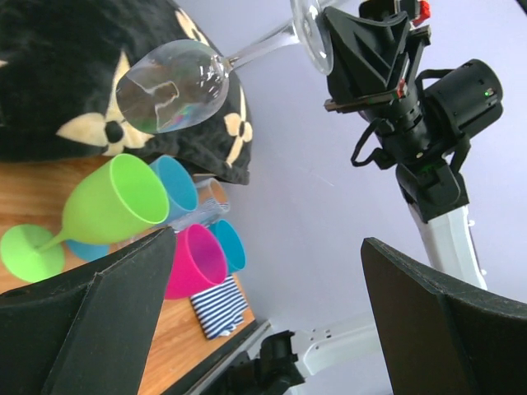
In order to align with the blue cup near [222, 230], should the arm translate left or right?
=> left
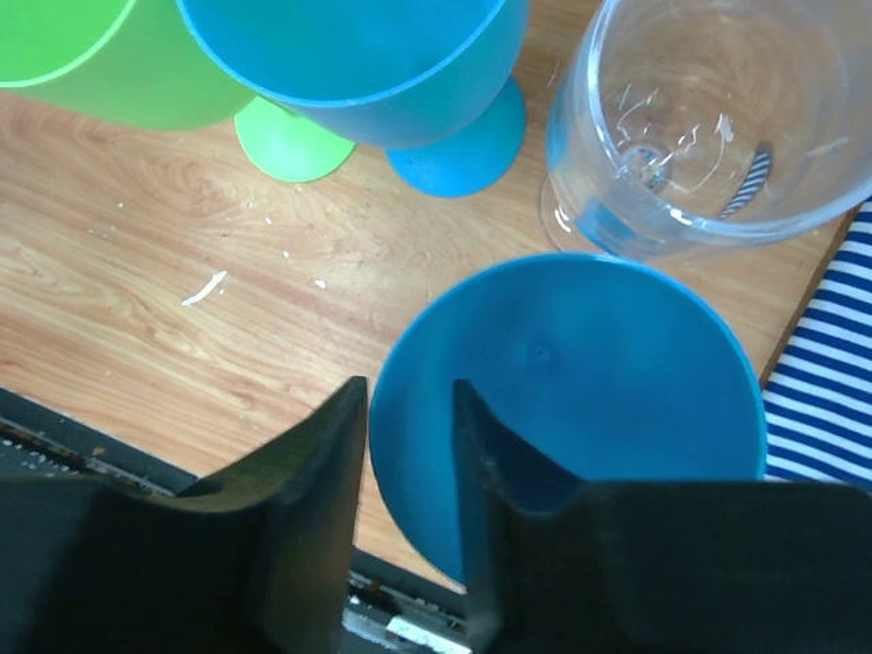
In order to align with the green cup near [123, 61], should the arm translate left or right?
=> left
